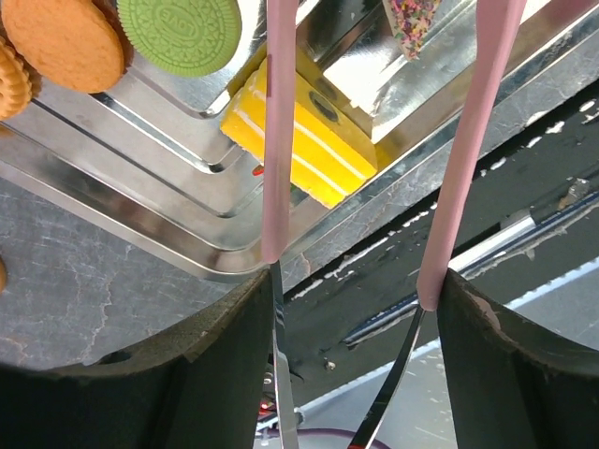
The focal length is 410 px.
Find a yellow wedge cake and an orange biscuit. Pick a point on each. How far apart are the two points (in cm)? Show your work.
Yellow wedge cake: pixel (332, 166), depth ≈ 18.2 cm
Orange biscuit: pixel (63, 35), depth ≈ 15.6 cm
Offset across the image ≈ 11.4 cm
Depth offset = 18.2 - 15.6 = 2.6 cm
Total distance = sqrt(offset across the image^2 + depth offset^2) = sqrt(11.4^2 + 2.6^2) = 11.7 cm
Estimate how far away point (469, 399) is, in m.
0.101
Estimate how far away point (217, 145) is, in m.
0.202
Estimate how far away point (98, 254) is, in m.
0.248
